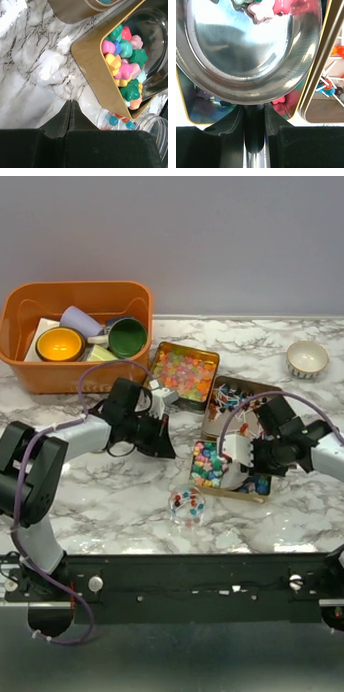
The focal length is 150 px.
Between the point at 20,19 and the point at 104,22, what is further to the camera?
the point at 104,22

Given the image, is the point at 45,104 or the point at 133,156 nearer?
the point at 133,156

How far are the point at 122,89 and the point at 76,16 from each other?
10.0 cm

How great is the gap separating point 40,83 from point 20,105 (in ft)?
0.102

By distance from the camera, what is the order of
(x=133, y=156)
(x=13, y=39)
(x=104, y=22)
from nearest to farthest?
(x=133, y=156) < (x=13, y=39) < (x=104, y=22)

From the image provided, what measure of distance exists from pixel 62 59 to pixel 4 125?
94 millimetres

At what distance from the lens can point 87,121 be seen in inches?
3.50

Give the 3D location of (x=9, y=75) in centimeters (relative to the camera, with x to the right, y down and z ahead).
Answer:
(-7.3, -0.8, 13.8)

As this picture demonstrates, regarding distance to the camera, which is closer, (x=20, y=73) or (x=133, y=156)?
(x=133, y=156)

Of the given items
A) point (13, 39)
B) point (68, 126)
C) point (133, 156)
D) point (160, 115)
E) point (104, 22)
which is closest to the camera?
point (133, 156)

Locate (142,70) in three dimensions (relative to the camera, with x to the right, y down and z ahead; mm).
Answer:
(85, -19, 212)

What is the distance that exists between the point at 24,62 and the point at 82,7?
0.250ft

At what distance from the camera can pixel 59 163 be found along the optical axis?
63 millimetres

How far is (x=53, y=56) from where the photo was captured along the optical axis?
0.163m

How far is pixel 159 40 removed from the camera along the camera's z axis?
22.3cm

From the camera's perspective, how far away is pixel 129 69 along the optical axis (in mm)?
172

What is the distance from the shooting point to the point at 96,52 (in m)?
0.140

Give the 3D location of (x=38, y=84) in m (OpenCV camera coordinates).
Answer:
(-0.050, 0.000, 0.157)

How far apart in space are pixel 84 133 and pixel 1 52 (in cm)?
13.2

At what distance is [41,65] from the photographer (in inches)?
6.13

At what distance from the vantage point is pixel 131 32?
21.0cm

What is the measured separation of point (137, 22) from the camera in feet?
0.686

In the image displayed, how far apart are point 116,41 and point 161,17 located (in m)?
0.097
